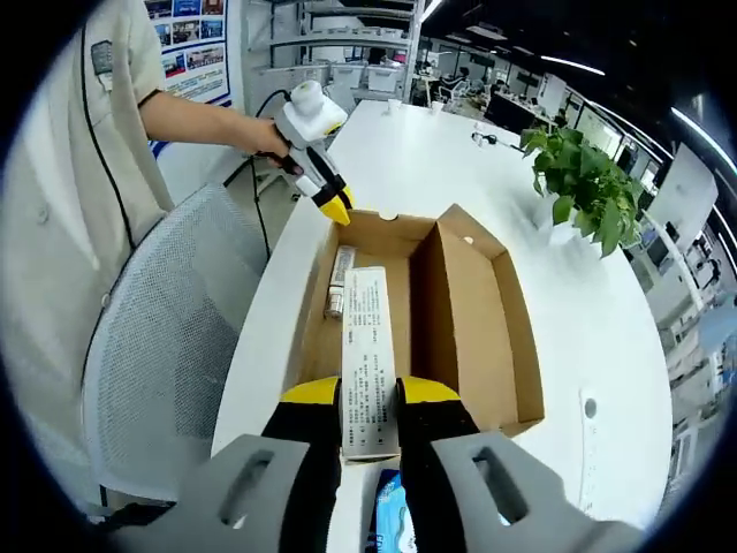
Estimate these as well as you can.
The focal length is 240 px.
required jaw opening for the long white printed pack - 2.6 cm
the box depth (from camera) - 28.4 cm
